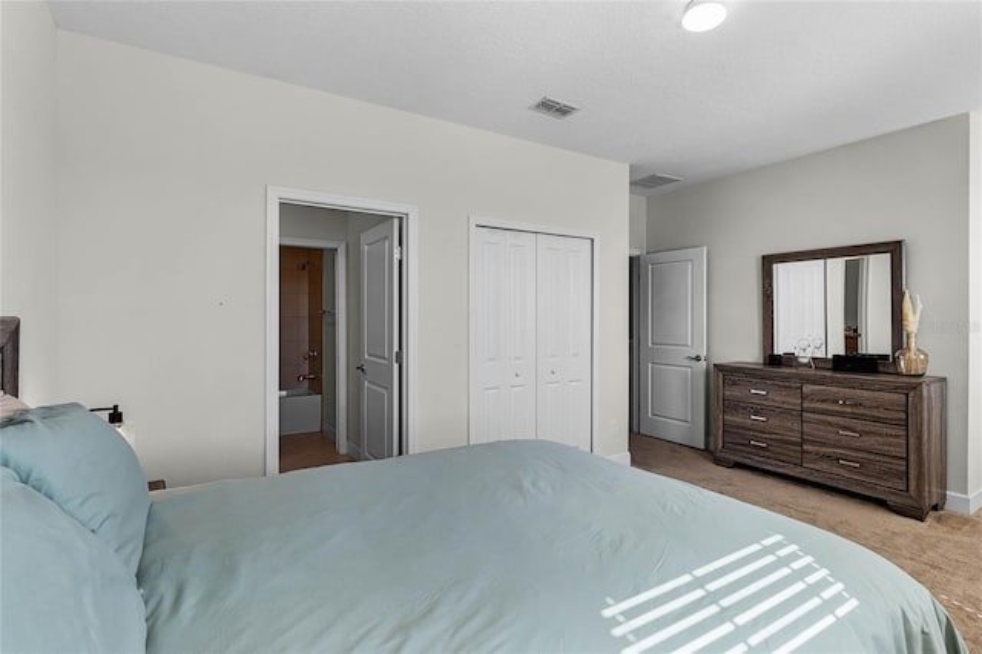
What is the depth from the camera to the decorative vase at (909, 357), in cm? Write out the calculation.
Edges: (911, 332), (911, 376)
Physical size across the view ≈ 30.3 cm
Size in the image = 376 - 332 = 44 px
Focal length ≈ 490 px
Distance = focal length · physical size / size in the image = 490 · 30.3 / 44 = 337.4 cm
